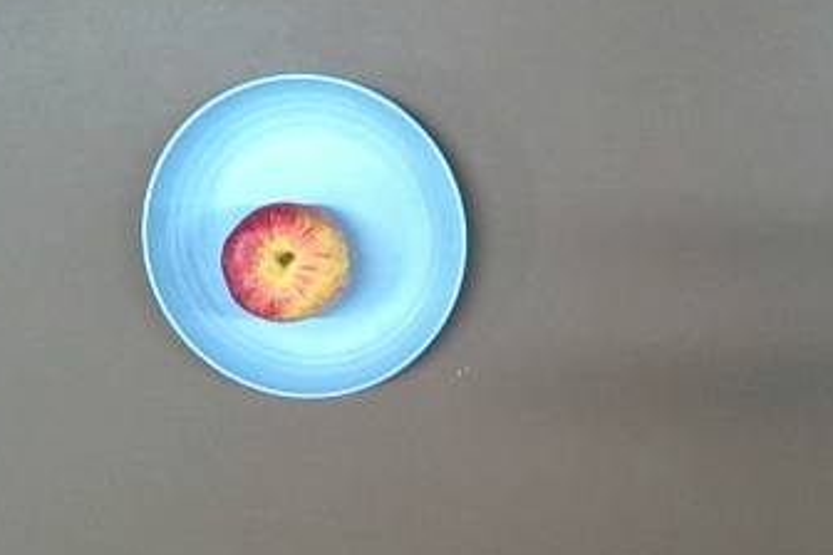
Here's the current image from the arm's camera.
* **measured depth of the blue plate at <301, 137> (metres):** 0.595
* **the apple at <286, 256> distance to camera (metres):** 0.552
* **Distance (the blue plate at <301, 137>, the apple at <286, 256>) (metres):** 0.087
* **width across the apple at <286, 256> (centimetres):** 7.2
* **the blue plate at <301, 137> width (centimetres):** 19.9
